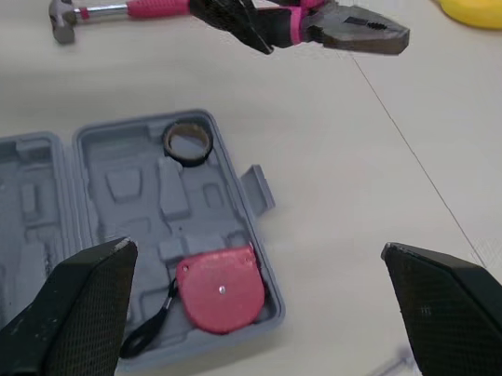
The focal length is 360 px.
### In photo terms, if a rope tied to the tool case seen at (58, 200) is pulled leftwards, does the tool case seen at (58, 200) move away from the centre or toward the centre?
away from the centre

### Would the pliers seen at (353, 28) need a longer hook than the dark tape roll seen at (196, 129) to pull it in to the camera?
no

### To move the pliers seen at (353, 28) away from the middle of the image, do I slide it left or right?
right

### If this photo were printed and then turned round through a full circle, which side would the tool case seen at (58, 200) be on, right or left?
left

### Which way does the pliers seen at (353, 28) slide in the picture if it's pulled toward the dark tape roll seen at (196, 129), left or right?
left

